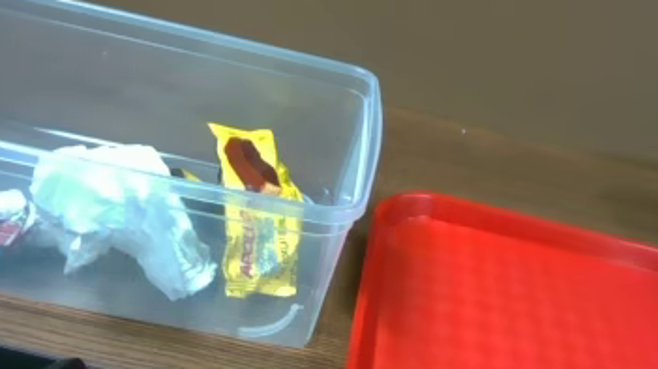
### Which one is less deep in the scene, pixel (636, 154) or pixel (190, 117)?
(1) pixel (190, 117) (2) pixel (636, 154)
1

### Does the camera see pixel (439, 66) from a shorter distance than pixel (330, 362)?
(1) No (2) Yes
1

### Pixel (182, 88) is how far from the camera?
(1) 64.4 cm (2) 43.3 cm
2

### how far away is pixel (287, 83) from the camera in this shot
(1) 76.7 cm (2) 42.0 cm (3) 140.1 cm
2

### Report the depth value at pixel (390, 92).
(1) 29.3 cm (2) 61.6 cm (3) 42.4 cm
2

### Tell me the distance between pixel (390, 92) and pixel (439, 66).
(1) 9.3 cm (2) 5.6 cm (3) 3.4 cm
2

### Report the point-to-point distance between pixel (182, 88) and pixel (636, 154).
(1) 22.3 cm (2) 45.8 cm
2

